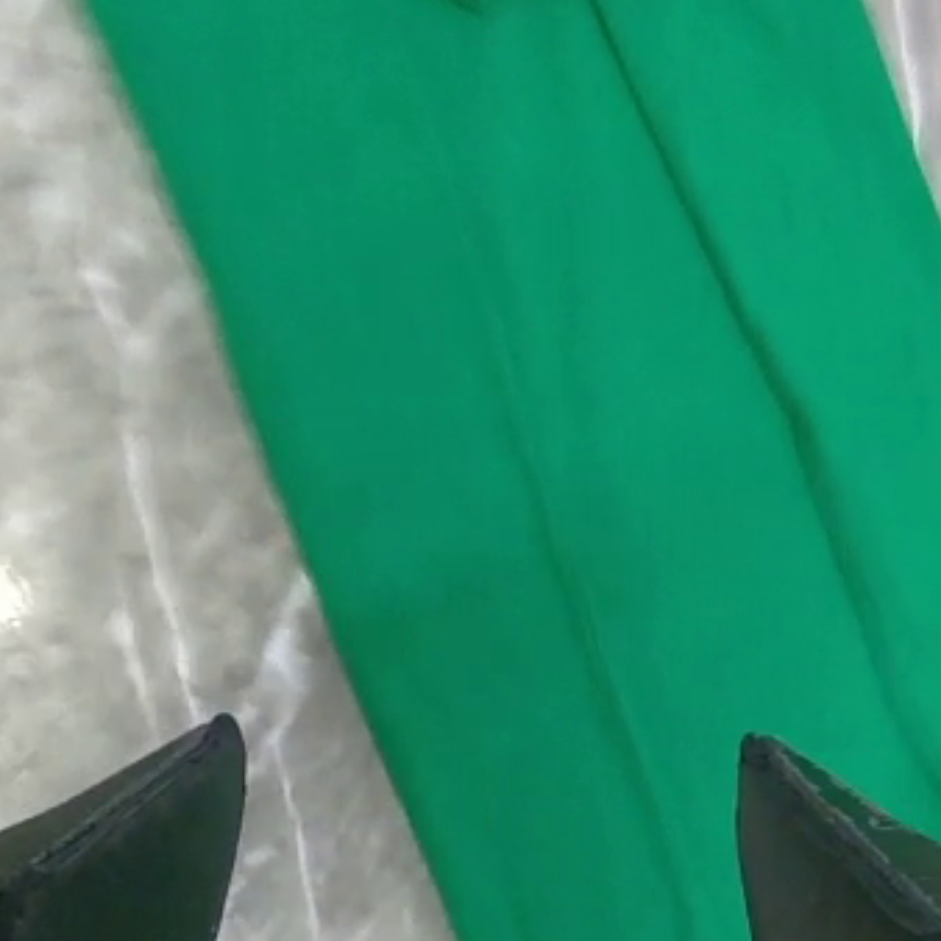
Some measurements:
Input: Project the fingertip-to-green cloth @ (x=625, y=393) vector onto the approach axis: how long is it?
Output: 203 millimetres
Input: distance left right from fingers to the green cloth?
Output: 34 millimetres to the right
